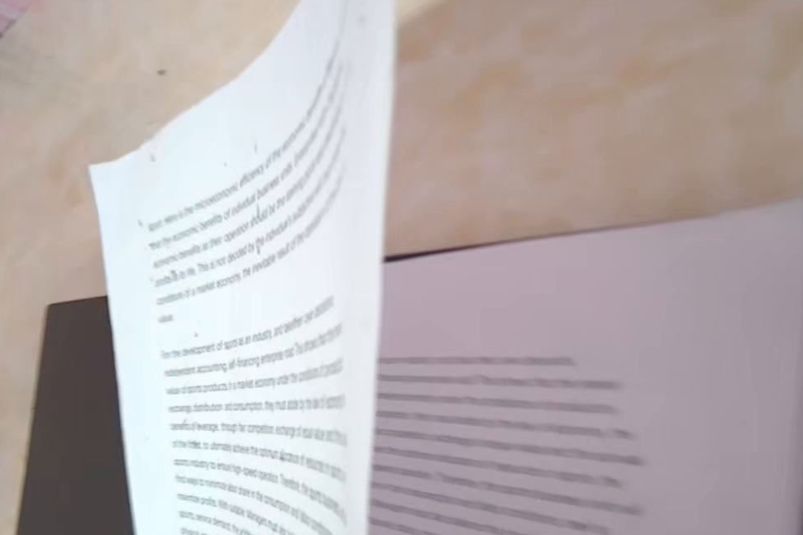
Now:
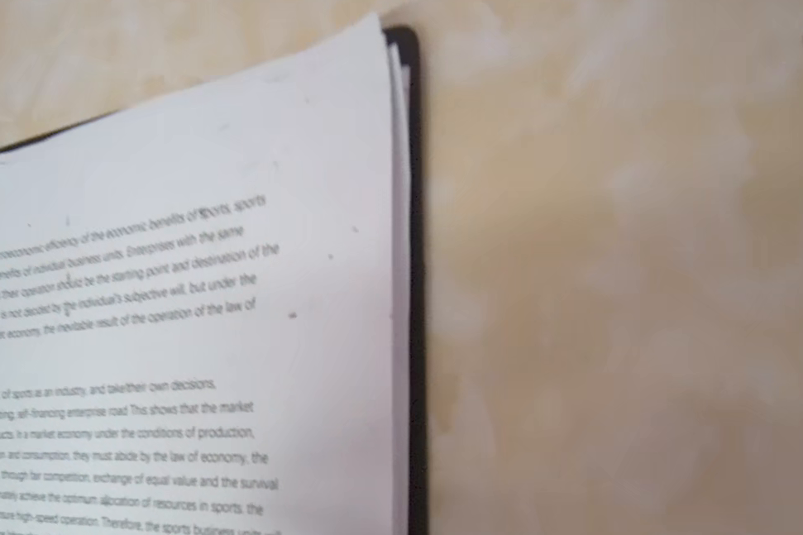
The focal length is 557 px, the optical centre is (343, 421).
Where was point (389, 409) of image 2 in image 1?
out of view
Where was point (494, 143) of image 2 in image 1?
out of view
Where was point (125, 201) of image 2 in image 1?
[478, 326]
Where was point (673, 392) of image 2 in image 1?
out of view
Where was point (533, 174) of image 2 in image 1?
out of view
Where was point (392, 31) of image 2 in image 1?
out of view
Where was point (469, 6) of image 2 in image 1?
out of view
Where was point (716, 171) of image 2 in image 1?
out of view
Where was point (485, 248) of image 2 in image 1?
out of view
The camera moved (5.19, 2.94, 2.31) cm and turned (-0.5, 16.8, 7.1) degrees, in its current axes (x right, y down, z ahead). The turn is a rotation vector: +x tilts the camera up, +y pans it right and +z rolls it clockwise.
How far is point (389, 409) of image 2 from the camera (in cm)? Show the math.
Match in image 1: out of view, so can't triangulate
Depth by eye ≈ 13.4 cm
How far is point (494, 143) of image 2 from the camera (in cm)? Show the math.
Match in image 1: out of view, so can't triangulate
Depth by eye ≈ 13.1 cm
